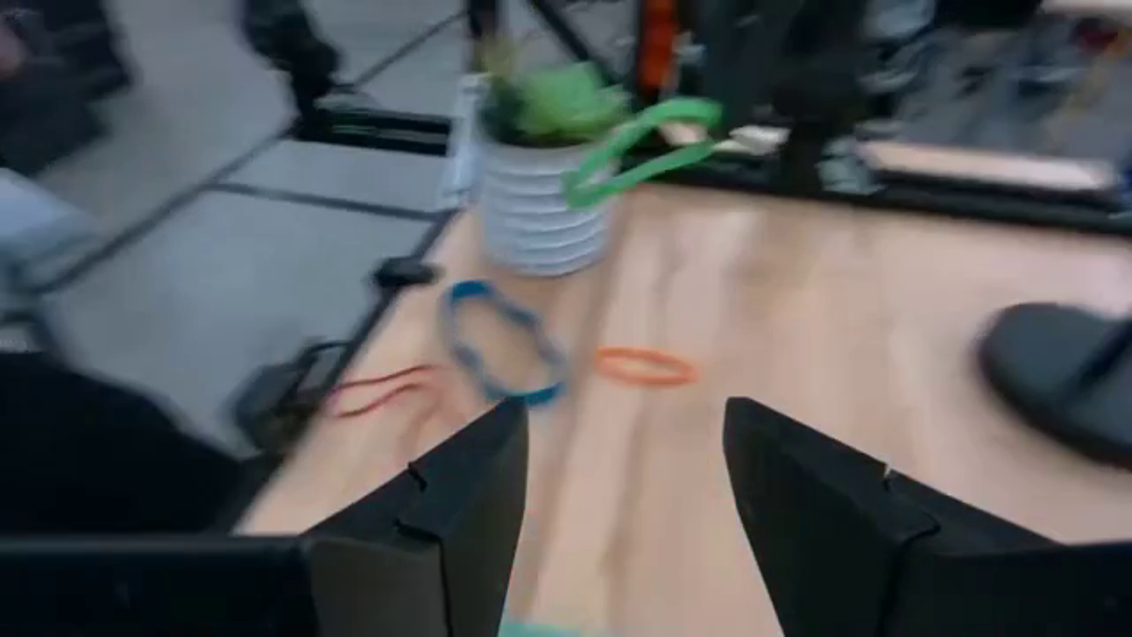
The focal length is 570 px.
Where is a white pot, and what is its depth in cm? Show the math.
Position in the image: (543, 237)
Edges: (480, 204), (609, 211)
Size in the image = √((609 − 480)² + (211 − 204)²) = 129 px
Real size ≈ 11.5 cm
Distance from the camera = focal length × real size ÷ size in the image = 570 × 11.5 ÷ 129 = 50.8 cm
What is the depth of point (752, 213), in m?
0.623
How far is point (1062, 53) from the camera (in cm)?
304.9
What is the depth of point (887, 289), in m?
0.528
